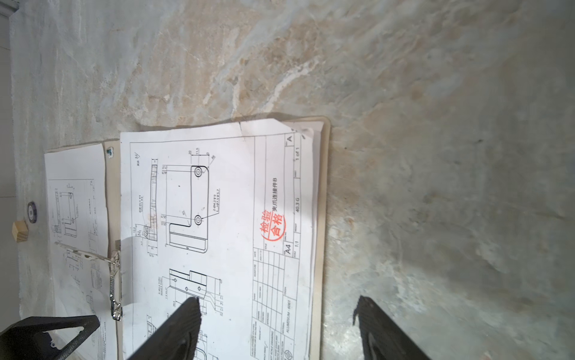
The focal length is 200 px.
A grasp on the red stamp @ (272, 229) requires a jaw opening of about 2 cm.
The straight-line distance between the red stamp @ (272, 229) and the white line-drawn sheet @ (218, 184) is 6 cm.
